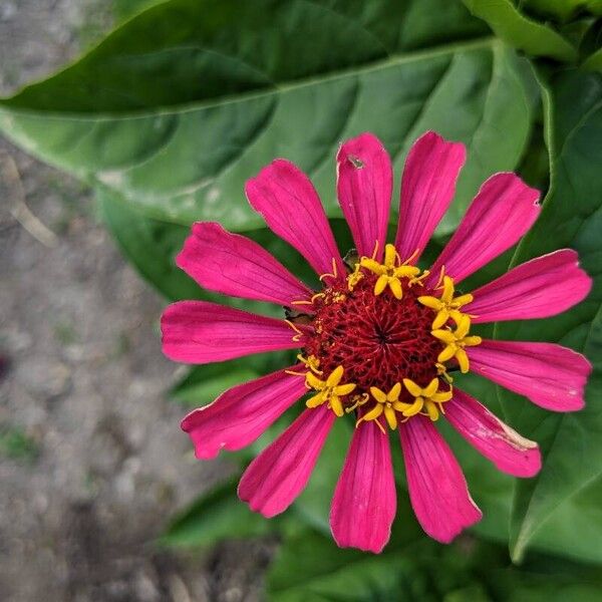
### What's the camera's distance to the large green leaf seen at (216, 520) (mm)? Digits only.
265

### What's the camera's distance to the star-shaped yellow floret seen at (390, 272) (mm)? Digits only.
184

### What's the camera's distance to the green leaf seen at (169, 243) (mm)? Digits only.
225

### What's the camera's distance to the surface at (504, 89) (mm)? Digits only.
194

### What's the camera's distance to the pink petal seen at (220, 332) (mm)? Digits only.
183

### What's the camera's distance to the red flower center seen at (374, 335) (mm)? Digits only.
182

